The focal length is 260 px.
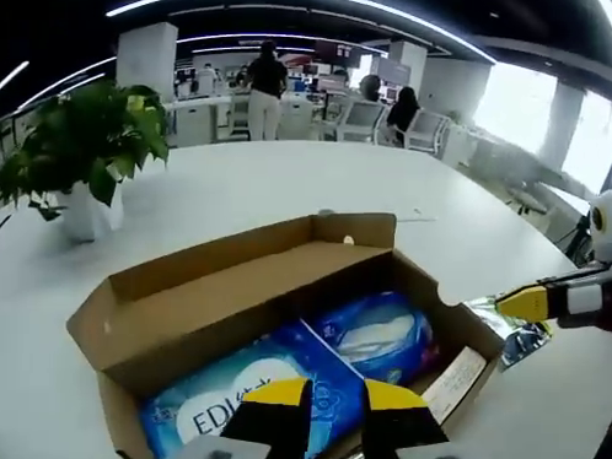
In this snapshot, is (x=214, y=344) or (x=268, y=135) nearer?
(x=214, y=344)

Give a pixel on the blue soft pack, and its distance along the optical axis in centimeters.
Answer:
[329, 393], 16.4 centimeters

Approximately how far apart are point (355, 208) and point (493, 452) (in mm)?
479

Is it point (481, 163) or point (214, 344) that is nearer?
point (214, 344)

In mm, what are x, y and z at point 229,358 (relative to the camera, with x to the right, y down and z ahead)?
(-66, 103, 186)

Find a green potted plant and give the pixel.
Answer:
(89, 138)

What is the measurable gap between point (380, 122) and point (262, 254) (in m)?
2.487

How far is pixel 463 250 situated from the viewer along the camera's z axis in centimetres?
43.1

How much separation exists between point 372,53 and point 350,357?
6440 millimetres

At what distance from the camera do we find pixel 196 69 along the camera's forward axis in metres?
4.664

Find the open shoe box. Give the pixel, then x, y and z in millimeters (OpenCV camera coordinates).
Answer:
(239, 297), at (-57, 55, 206)

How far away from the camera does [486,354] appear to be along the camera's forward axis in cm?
17.0

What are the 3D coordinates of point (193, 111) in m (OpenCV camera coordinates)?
(-1.294, -1.363, 2.526)

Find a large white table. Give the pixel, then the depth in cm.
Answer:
(299, 181), 62.0 cm

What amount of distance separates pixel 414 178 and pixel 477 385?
692 millimetres

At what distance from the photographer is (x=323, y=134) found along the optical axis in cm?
275.5

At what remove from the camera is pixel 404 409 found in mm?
71

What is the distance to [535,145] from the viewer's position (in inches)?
107.30

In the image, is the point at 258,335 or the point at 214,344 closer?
the point at 214,344

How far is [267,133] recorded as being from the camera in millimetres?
2586

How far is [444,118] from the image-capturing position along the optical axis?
2.496 meters
